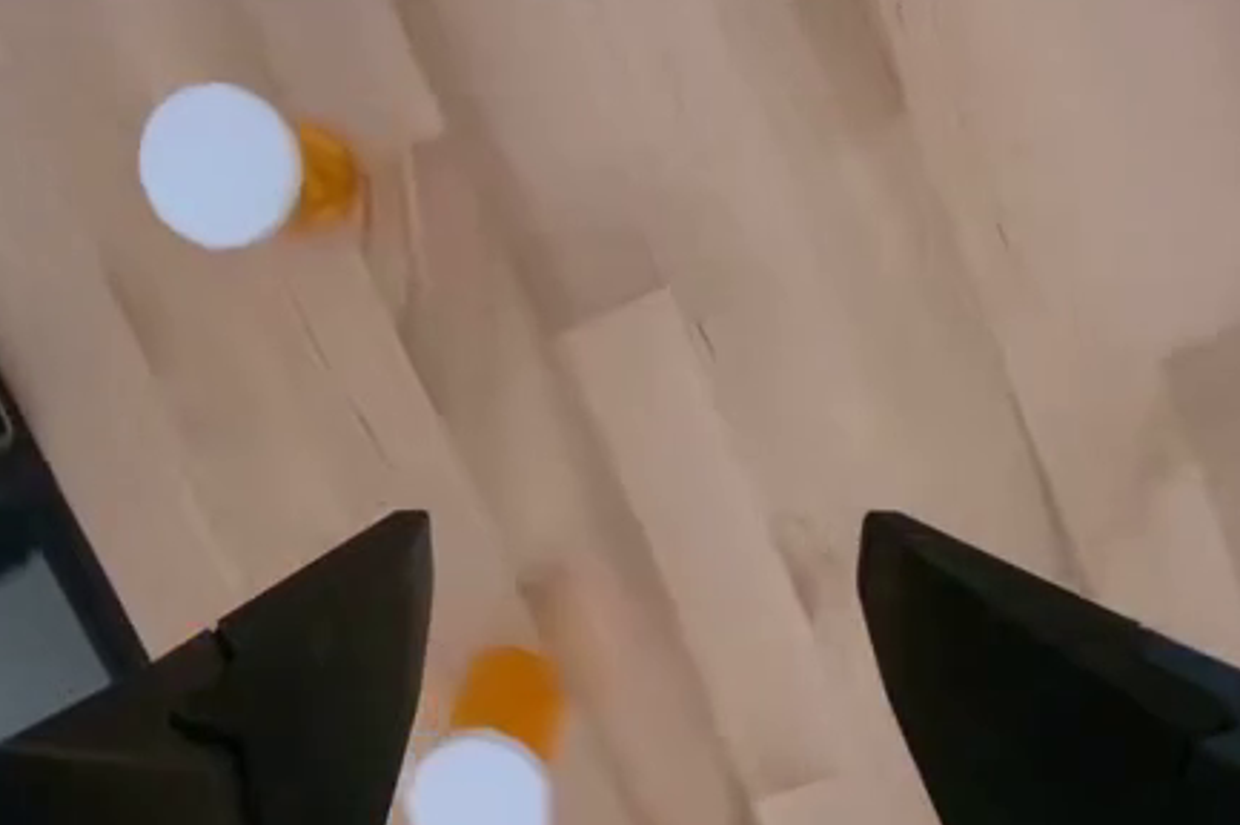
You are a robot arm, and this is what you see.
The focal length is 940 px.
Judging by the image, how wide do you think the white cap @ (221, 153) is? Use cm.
Around 4.6 cm, I'd say.
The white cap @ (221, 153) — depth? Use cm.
Close to 25.7 cm.
